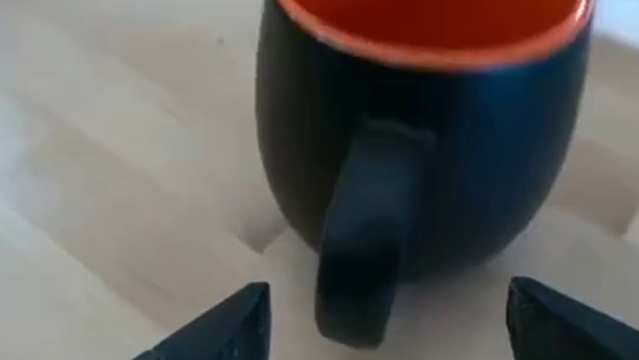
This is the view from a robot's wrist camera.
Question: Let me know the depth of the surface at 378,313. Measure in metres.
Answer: 0.124 metres

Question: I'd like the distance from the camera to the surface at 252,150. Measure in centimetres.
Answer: 26.8 centimetres

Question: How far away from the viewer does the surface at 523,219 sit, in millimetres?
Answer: 158 millimetres

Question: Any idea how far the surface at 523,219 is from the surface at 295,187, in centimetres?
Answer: 6.9 centimetres

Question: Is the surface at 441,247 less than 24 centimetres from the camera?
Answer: Yes

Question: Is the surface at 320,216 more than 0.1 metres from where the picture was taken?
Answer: Yes

